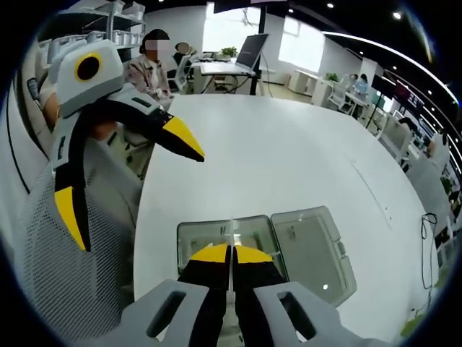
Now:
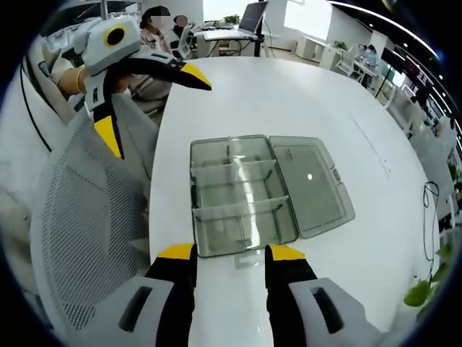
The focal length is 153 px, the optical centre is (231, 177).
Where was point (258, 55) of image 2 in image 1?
[254, 92]
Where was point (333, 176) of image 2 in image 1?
[338, 249]
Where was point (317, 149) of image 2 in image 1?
[322, 219]
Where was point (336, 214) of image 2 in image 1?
[338, 291]
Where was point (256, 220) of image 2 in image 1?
hidden
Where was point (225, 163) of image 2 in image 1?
[219, 241]
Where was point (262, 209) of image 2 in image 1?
hidden
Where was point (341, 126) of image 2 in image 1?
[343, 178]
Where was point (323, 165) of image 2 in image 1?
[328, 238]
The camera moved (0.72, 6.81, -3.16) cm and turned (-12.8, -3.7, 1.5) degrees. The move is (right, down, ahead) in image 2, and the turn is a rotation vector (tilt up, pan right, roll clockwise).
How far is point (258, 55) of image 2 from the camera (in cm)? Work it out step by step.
Same point in image 1: (254, 92)
Lens distortion: too large to triangulate
Depth by eye ≈ 74.1 cm
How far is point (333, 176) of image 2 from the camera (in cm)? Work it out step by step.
Same point in image 1: (338, 249)
Lens distortion: too large to triangulate
Depth by eye ≈ 21.3 cm
